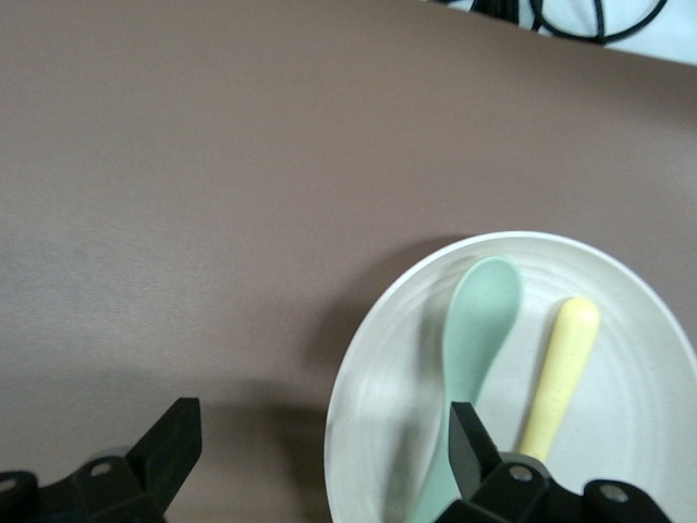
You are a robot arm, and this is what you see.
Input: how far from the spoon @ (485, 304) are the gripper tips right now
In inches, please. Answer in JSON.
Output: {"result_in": 4.1}
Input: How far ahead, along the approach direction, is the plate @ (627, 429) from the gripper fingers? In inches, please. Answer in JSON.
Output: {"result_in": 2.5}
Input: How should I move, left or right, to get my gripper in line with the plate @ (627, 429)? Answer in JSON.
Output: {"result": "right"}
